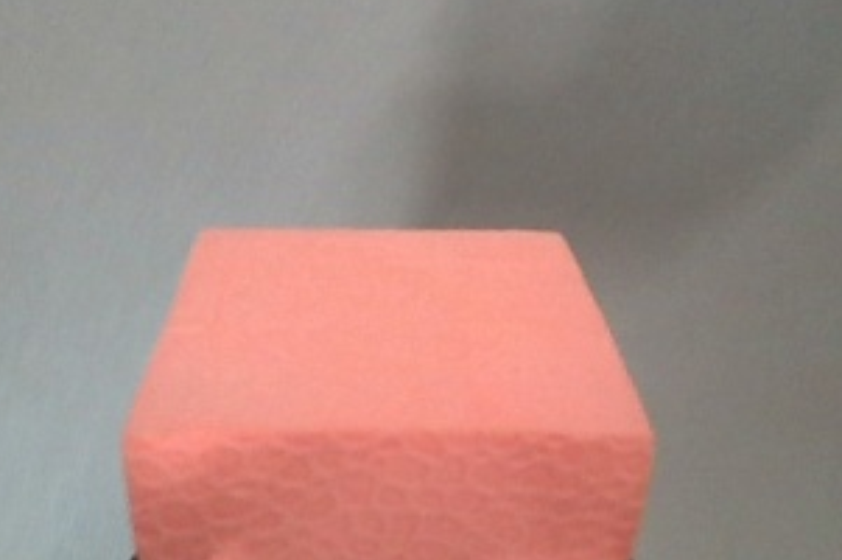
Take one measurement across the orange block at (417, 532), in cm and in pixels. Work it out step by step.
Actual size ≈ 5.7 cm
Opposite edges: (135, 532), (636, 532)
Size in the image = 636 − 135 = 501 px
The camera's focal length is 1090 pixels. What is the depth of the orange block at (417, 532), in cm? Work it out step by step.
Distance from the camera = focal length × actual size / size in the image = 1090 × 5.7 / 501 = 12.4 cm
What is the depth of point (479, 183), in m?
0.267
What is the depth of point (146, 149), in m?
0.267
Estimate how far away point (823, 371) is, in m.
0.273
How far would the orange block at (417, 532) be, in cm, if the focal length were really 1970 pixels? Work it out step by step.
Distance from the camera = focal length × actual size / size in the image = 1970 × 5.7 / 501 = 22.4 cm
